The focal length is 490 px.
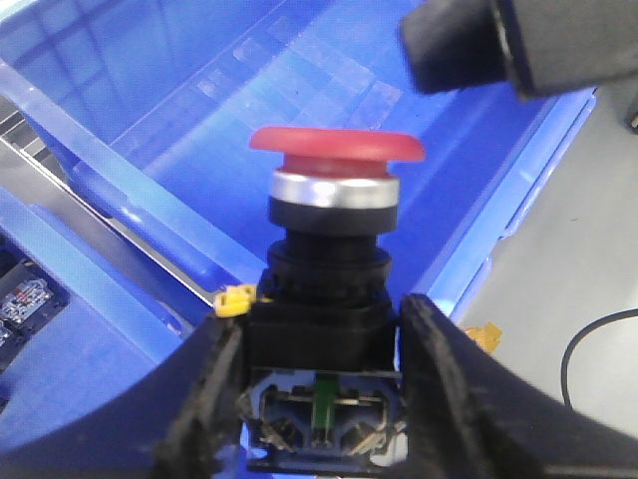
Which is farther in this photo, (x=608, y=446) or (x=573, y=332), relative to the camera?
(x=573, y=332)

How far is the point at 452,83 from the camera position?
0.14 metres

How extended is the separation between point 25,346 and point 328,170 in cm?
36.2

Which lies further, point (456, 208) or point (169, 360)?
point (456, 208)

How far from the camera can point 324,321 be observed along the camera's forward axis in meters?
0.11

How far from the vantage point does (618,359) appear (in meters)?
1.15

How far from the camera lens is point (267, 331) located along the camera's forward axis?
10.7cm

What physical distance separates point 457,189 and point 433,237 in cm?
5.8

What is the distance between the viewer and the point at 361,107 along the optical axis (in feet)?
1.65

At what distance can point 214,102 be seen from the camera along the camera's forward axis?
481mm

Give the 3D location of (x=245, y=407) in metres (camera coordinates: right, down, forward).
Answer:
(-0.017, 0.043, 0.110)

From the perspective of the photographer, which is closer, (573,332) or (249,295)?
(249,295)

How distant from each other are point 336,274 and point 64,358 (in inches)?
13.36

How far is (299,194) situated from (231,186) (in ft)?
1.15

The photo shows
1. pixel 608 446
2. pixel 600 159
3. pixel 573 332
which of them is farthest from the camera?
pixel 600 159

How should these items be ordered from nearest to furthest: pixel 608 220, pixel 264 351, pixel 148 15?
pixel 264 351, pixel 148 15, pixel 608 220

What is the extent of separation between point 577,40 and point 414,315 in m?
0.08

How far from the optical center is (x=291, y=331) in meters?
0.11

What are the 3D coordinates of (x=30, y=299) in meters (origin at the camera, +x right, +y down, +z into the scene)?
(-0.209, 0.060, 0.355)

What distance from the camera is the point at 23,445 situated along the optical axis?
2.44 inches

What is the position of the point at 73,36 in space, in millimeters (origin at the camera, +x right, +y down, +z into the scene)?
(-172, -126, 345)

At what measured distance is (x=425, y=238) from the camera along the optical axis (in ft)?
1.44

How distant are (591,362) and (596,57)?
1.25 meters
